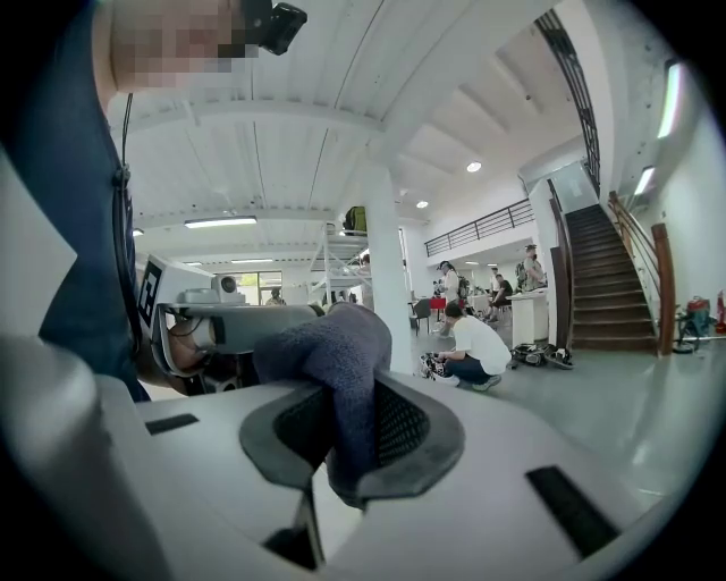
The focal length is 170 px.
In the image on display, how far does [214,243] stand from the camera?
139.12 inches

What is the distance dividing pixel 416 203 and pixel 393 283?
7015 millimetres

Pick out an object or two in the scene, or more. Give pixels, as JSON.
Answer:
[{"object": "cloth", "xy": [335, 364]}]

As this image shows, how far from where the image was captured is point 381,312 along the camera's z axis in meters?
1.592

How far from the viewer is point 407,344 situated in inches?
61.95

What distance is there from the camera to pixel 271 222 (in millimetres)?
3192

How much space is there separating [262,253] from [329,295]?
3696mm

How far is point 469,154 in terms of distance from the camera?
490.7 centimetres

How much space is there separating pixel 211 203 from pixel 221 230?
3.749 feet

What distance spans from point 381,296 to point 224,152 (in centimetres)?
233.3

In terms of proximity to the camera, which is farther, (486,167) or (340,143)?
(486,167)

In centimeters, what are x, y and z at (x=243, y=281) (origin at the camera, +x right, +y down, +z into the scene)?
(-430.6, -22.7, 551.1)

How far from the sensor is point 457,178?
6234 millimetres

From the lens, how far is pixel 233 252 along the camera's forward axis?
3.874 metres

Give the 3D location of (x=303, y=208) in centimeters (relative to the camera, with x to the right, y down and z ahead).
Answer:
(-104.1, -142.5, 280.7)

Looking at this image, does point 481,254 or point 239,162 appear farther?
point 481,254

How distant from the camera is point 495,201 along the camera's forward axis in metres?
5.088

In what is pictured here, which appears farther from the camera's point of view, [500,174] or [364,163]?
[500,174]
